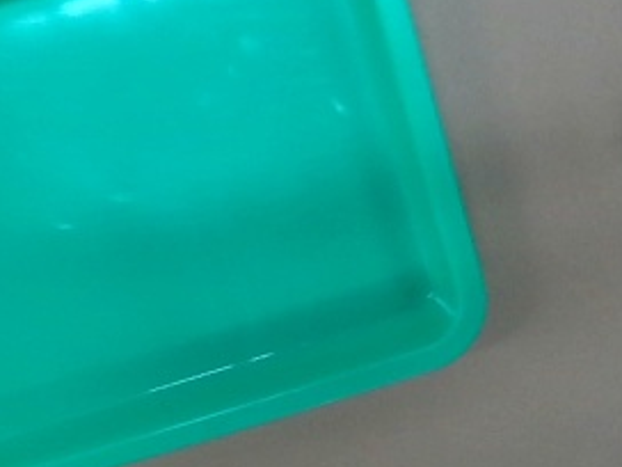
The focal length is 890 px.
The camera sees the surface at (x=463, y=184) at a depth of forty-seven centimetres.
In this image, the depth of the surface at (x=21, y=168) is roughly forty-five centimetres.
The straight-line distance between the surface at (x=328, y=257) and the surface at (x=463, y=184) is eight centimetres.
